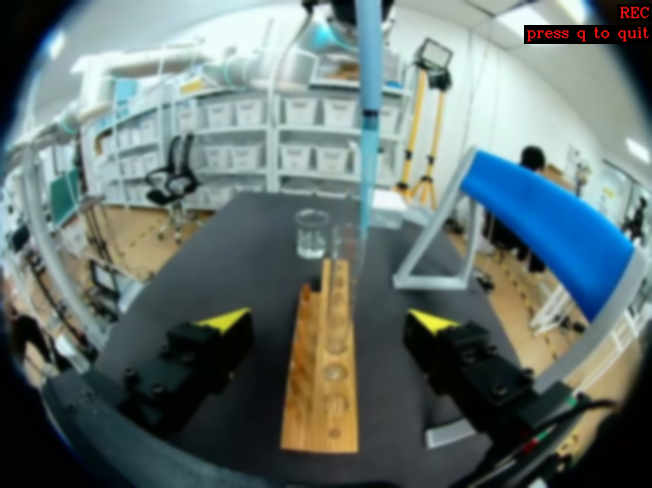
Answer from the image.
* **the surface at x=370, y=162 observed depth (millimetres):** 97
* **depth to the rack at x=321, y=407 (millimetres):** 130
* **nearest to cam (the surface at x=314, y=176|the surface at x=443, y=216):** surface at x=443, y=216
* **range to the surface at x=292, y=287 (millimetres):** 362
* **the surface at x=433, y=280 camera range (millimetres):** 377
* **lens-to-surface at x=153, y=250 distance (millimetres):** 1512
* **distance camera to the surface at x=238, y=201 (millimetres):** 654
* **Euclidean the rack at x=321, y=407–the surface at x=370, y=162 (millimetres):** 175
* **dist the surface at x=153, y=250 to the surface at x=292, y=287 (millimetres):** 1968
